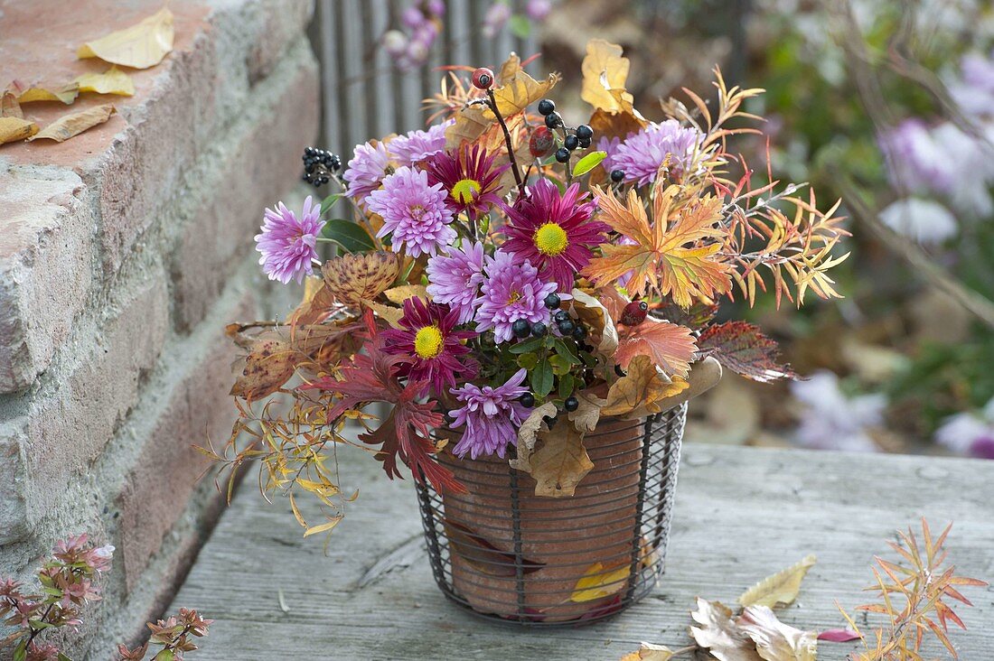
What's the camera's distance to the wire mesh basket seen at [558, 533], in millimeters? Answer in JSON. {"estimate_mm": 858}
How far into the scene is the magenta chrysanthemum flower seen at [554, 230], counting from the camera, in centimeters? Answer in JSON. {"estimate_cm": 77.1}
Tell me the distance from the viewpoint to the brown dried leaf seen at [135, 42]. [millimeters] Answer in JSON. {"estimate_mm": 951}
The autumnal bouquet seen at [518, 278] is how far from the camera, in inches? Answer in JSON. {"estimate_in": 30.5}
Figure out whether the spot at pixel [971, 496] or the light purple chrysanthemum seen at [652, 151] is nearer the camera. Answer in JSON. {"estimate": "light purple chrysanthemum seen at [652, 151]"}
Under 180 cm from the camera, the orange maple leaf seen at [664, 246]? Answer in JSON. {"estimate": true}
